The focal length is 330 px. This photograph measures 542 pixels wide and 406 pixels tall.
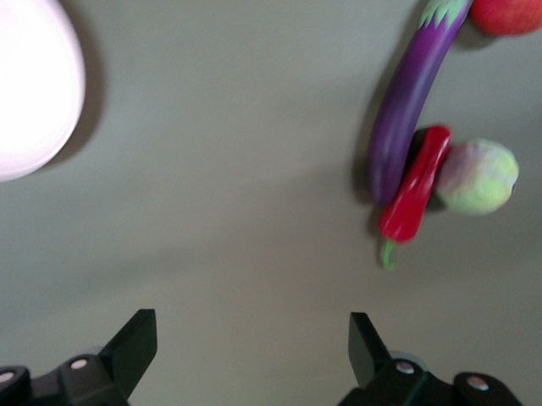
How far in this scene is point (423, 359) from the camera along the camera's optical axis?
46.6cm

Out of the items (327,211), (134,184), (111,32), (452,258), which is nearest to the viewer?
(111,32)

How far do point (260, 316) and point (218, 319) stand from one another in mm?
52

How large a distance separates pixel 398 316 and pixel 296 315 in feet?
0.456

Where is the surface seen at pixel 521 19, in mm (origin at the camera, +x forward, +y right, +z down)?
(294, 223, -168)

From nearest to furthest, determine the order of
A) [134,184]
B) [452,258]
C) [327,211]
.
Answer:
[134,184] < [327,211] < [452,258]

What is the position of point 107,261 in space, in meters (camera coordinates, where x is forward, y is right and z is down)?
(0.376, -0.192, 0.064)

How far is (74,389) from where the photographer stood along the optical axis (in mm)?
89

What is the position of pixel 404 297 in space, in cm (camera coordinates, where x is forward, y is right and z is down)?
(43.0, 17.2, 11.9)

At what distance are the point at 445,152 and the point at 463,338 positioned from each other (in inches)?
11.14

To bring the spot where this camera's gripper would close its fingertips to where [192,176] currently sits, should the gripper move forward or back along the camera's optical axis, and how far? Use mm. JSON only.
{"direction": "forward", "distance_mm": 191}

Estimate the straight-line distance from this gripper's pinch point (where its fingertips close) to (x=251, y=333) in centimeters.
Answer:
28.0

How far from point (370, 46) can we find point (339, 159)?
0.391ft

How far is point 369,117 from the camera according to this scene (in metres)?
0.356

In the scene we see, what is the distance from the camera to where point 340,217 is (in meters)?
0.387

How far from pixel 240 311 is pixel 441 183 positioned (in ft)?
0.915

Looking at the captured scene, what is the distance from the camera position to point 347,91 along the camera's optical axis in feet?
1.131

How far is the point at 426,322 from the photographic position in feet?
1.463

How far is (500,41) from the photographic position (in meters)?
0.344

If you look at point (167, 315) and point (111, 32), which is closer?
point (111, 32)

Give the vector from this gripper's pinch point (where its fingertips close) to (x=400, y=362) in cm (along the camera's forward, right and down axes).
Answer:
(-5.7, 5.2, -1.1)

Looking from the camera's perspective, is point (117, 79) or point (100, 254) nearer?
point (117, 79)

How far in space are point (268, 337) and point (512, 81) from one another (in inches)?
16.39

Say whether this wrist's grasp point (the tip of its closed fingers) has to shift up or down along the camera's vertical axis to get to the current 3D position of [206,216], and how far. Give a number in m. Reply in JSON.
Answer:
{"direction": "up", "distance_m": 0.051}

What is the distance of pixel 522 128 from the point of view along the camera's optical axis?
1.235 ft

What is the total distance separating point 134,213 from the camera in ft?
1.188

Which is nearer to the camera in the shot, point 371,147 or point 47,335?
point 371,147
